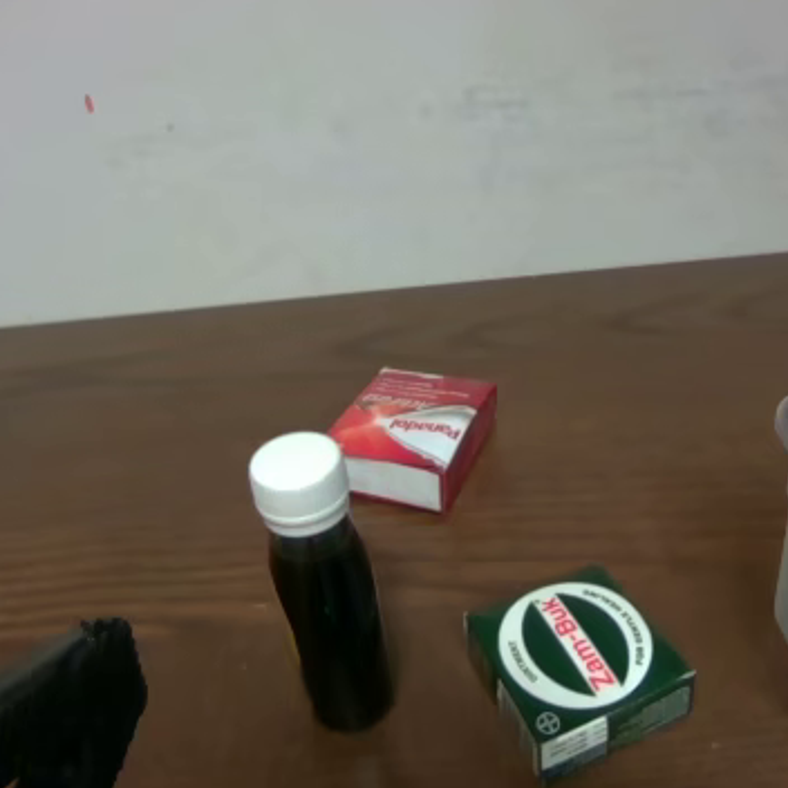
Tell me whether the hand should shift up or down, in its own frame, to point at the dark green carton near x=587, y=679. down
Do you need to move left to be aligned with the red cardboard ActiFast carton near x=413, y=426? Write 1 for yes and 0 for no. 1
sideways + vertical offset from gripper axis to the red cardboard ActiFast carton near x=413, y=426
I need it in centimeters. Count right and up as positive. -2.9, -10.9
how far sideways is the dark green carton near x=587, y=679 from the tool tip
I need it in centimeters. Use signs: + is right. 4.2
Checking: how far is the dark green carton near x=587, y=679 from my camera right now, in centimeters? 25.0
